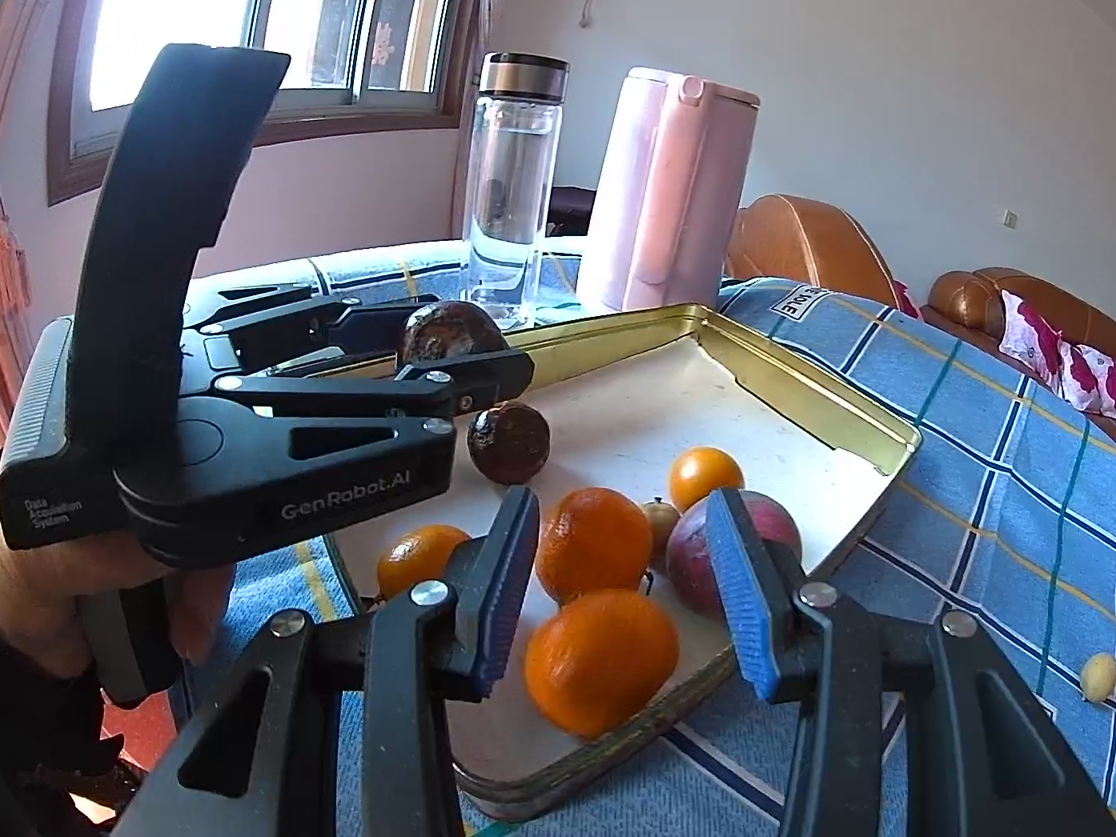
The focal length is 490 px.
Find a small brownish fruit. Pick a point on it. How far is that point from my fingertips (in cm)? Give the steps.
Where the fingertips would meet: pixel (623, 507), depth ≈ 12.9 cm
Small brownish fruit: pixel (508, 437), depth ≈ 21.9 cm
Forward = object depth − fingertip depth = 21.9 − 12.9 = 9.0 cm
Right of the fingertips ≈ -5.1 cm
Down from the fingertips ≈ -0.7 cm
Distance = √(forward² + right² + down²) = √(9.0² + (-5.1)² + (-0.7)²) = 10.4 cm
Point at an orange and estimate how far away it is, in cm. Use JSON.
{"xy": [597, 661], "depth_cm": 11.1}
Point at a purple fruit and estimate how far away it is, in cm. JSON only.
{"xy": [691, 574], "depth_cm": 16.3}
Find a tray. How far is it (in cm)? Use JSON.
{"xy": [628, 390], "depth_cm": 31.8}
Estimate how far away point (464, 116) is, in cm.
191.8
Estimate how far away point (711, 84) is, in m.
0.299
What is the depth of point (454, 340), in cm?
17.2
